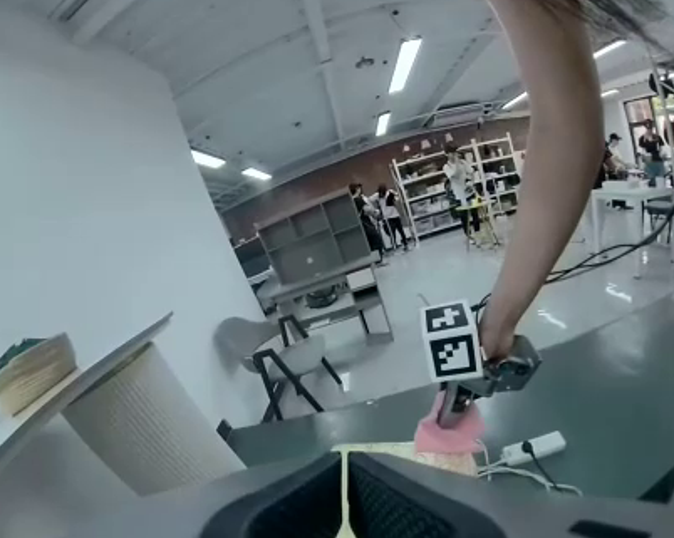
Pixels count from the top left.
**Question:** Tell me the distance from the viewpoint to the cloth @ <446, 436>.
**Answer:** 1.1 feet

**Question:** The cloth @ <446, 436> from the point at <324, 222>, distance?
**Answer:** 6.7 feet

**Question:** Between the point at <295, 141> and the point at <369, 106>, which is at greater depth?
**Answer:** the point at <295, 141>

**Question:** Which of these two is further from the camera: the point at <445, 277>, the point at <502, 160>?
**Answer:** the point at <502, 160>

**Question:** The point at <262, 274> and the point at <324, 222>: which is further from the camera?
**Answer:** the point at <262, 274>

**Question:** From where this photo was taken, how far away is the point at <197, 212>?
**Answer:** 5.6 feet

